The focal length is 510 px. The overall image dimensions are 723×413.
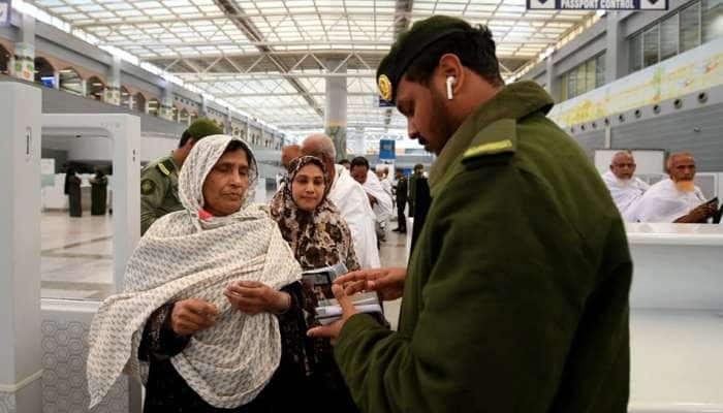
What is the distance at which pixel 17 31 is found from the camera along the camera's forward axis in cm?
1421

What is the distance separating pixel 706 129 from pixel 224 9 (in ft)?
44.1

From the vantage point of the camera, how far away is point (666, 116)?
1070 cm

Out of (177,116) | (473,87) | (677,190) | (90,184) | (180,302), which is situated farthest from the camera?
(177,116)

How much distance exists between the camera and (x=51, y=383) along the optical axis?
220 centimetres

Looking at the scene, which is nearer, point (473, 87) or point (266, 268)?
point (473, 87)

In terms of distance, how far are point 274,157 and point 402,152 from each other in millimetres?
17542

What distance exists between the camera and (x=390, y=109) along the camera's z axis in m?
33.0

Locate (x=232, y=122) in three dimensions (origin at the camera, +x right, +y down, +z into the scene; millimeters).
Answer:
(-8342, -5461, 33062)

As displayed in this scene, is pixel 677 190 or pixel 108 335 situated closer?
pixel 108 335

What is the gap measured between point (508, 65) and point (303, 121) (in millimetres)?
21583

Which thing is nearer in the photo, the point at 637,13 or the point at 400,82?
the point at 400,82

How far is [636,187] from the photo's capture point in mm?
5801

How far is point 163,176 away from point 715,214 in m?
3.97

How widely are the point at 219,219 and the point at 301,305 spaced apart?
17.1 inches

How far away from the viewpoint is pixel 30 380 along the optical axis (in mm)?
1899

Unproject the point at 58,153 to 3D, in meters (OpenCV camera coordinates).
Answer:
(-10.98, -1.93, 18.47)

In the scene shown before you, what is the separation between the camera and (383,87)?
1046mm

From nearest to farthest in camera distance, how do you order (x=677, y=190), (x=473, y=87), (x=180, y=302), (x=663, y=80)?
1. (x=473, y=87)
2. (x=180, y=302)
3. (x=677, y=190)
4. (x=663, y=80)

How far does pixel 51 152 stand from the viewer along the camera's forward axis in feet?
59.1

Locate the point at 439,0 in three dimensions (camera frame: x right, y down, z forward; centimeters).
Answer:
(236, -625, 1545)

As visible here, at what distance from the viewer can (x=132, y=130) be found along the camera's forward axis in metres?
2.13

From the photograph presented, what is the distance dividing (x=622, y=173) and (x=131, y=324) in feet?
18.1
